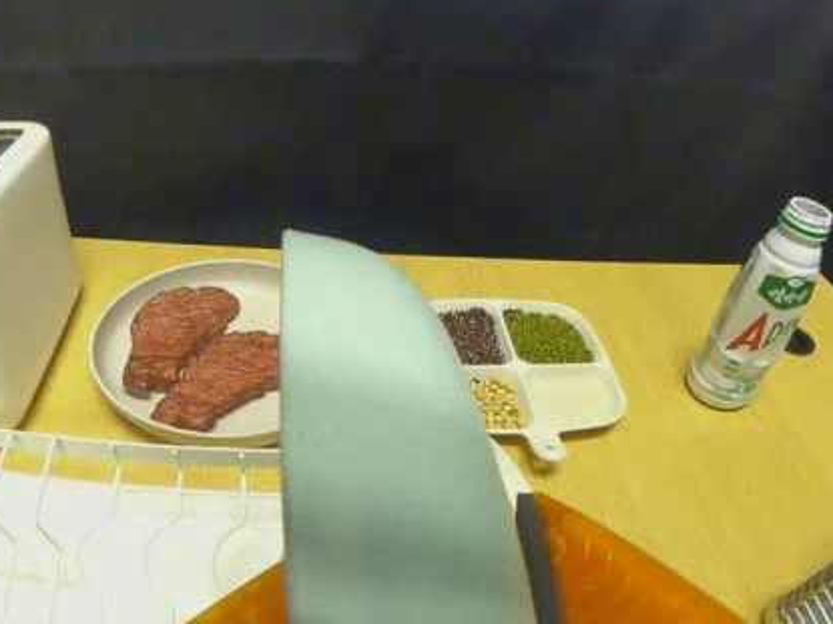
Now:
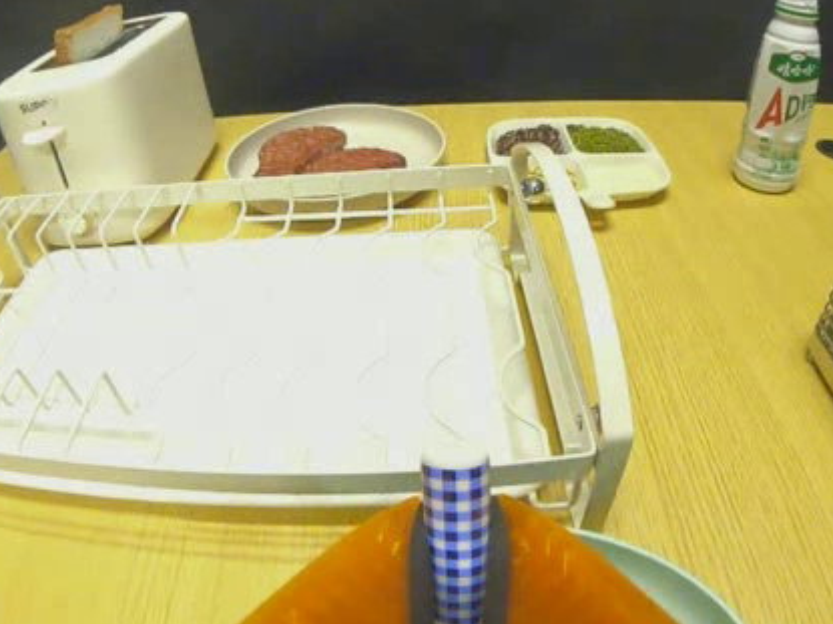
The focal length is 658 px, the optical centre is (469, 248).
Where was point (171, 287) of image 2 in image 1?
[38, 529]
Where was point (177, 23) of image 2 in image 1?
[35, 143]
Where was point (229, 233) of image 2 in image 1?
[96, 457]
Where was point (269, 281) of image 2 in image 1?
[154, 551]
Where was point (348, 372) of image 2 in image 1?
out of view
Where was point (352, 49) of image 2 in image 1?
[248, 162]
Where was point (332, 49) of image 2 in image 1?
[224, 160]
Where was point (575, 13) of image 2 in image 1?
[513, 139]
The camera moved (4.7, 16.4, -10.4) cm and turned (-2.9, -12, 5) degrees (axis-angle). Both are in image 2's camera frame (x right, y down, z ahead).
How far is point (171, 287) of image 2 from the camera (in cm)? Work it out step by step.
Match in image 1: (38, 529)
Lens distortion: too large to triangulate
Depth ≈ 43.7 cm
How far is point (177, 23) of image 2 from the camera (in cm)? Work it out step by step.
Match in image 1: (35, 143)
Lens distortion: too large to triangulate
Depth ≈ 52.4 cm
